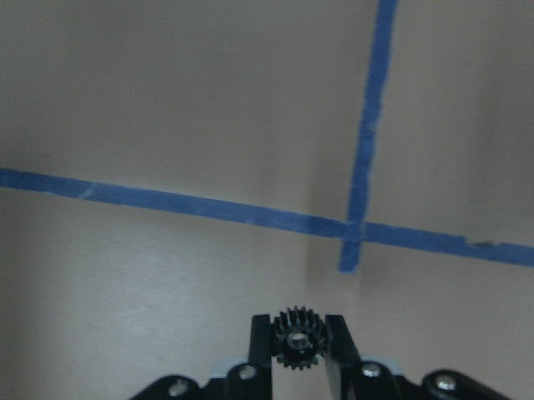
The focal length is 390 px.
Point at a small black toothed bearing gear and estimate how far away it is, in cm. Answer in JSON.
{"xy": [299, 329], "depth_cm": 14.7}
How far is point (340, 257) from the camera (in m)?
0.197
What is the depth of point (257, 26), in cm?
19.3
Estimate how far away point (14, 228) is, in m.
0.209
